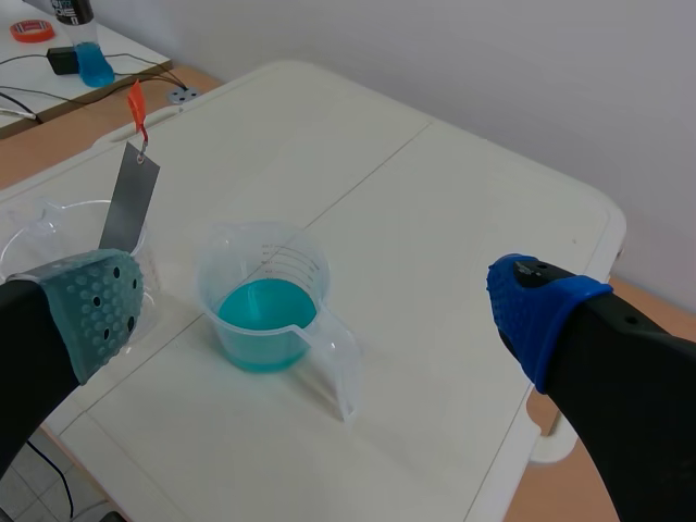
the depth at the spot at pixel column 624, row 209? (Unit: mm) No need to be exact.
637
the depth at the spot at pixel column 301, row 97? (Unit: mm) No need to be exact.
600
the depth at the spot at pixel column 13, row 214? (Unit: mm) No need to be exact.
414
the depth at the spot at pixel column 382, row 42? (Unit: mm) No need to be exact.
721
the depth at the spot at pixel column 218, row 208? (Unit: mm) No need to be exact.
451
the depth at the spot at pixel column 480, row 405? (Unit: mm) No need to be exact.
337
